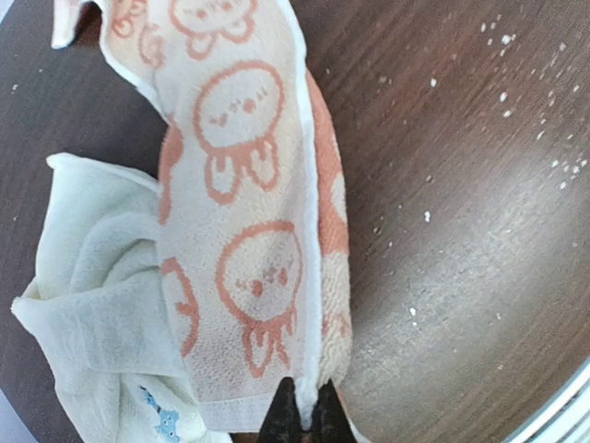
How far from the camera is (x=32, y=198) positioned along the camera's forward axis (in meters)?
0.201

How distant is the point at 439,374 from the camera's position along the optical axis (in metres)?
0.152

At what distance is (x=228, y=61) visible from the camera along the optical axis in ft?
0.443

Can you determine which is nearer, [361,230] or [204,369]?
[204,369]

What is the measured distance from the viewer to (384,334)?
0.514 ft

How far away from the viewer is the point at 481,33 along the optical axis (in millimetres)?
134

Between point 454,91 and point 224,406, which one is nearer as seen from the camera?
point 224,406

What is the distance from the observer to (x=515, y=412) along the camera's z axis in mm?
144

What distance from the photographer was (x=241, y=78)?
0.133 metres

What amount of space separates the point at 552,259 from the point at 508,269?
0.103 feet

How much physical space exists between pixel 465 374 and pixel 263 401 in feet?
0.384

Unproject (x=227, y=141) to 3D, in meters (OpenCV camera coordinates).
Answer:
(-0.034, -0.040, 0.132)

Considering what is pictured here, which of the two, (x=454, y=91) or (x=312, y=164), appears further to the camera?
(x=454, y=91)

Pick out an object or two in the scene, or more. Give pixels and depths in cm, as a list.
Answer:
- cream towel (93, 305): 15.7 cm
- patterned towel (250, 278): 12.6 cm
- small blue motif (164, 424): 17.4 cm

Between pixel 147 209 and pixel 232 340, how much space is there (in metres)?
0.089

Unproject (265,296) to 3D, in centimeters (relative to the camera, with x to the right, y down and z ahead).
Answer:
(-1.5, 2.6, 12.2)

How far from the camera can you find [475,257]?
0.478ft

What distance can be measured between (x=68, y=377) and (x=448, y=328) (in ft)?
0.895
